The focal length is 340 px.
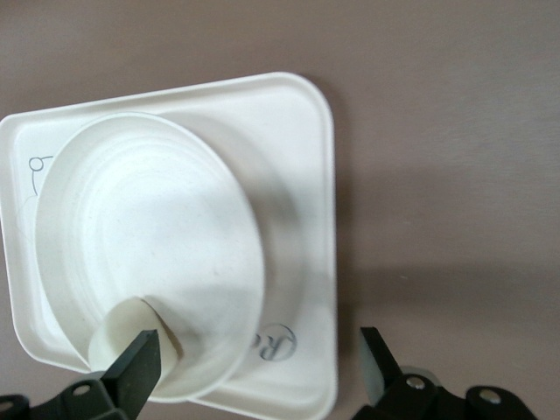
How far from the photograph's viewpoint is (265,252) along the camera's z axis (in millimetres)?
226

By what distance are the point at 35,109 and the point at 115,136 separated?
0.113m

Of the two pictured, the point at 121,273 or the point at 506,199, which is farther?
the point at 121,273

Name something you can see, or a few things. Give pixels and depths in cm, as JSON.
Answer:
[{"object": "bun", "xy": [122, 328], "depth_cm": 24.0}]

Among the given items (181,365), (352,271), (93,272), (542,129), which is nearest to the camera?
(542,129)

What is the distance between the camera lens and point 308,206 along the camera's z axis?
211 mm

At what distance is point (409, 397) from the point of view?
9.7cm

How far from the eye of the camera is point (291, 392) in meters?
0.229

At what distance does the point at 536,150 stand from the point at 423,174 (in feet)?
0.178

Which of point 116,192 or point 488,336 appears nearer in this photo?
point 488,336

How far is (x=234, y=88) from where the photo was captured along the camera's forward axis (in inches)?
8.62

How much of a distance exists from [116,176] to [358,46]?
199 millimetres

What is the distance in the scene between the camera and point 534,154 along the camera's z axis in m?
0.169

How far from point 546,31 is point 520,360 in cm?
16.9

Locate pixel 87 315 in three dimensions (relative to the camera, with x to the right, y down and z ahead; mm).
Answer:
(-164, 87, 281)

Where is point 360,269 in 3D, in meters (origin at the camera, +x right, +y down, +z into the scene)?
(0.048, 0.035, 0.208)

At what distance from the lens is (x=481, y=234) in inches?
7.16

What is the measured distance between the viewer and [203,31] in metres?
0.229
